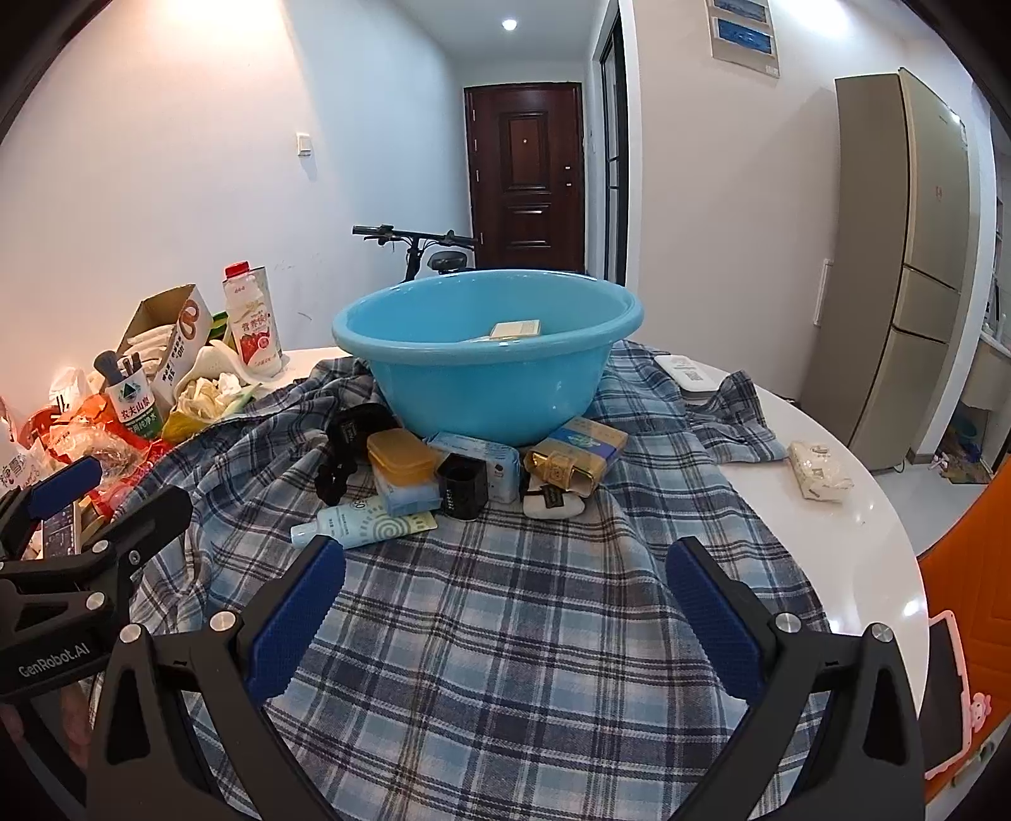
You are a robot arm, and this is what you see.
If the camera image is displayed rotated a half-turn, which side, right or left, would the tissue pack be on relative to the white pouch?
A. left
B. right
A
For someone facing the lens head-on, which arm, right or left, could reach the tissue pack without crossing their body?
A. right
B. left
B
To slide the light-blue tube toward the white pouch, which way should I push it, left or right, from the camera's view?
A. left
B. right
B
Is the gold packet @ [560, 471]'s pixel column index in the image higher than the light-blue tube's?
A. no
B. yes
B
